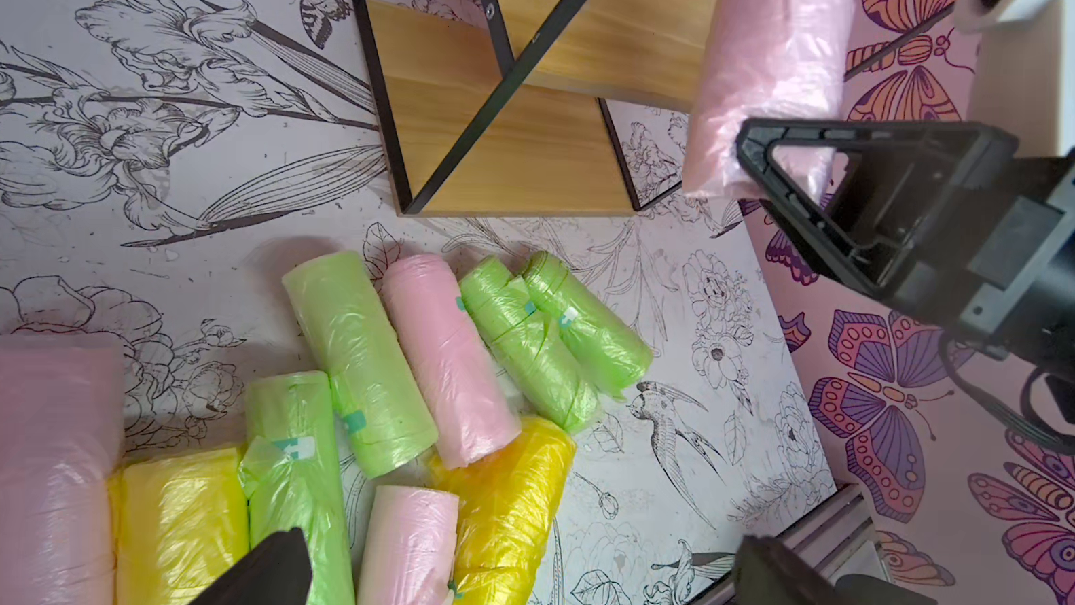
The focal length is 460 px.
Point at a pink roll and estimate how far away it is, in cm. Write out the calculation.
Location: (445, 350)
Edges: (399, 260), (487, 454)
Apparent size = sqrt((487 - 399)**2 + (454 - 260)**2) = 213 px
Real size ~ 13.9 cm
Distance from the camera = focal length * real size / apparent size = 460 * 13.9 / 213 = 30.0 cm
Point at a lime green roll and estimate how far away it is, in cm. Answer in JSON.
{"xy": [290, 480], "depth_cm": 23.6}
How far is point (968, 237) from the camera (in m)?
0.165
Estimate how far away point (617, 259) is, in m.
0.509
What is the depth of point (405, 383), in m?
0.292
